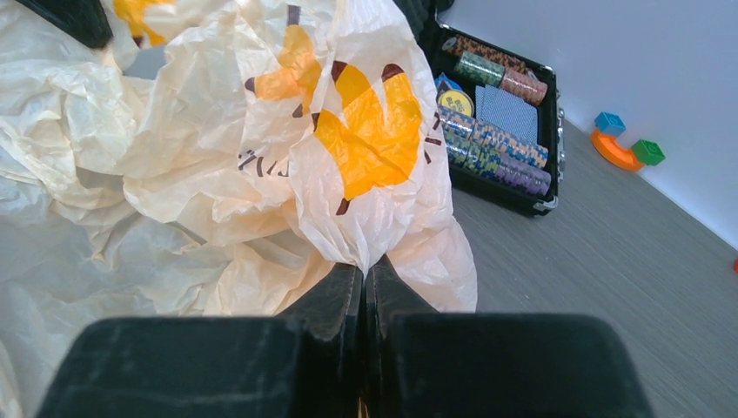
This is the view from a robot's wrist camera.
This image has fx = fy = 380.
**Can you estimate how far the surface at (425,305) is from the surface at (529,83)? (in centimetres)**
Best guess: 56.5 centimetres.

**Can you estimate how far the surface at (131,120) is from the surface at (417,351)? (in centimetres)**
Best guess: 15.8 centimetres.

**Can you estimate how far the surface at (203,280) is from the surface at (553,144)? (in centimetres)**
Best guess: 46.6 centimetres.

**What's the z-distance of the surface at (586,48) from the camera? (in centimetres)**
The depth is 56.9 centimetres.

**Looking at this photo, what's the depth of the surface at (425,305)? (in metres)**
It's 0.086 metres away.

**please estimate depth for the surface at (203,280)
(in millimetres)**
I'd say 192 millimetres.

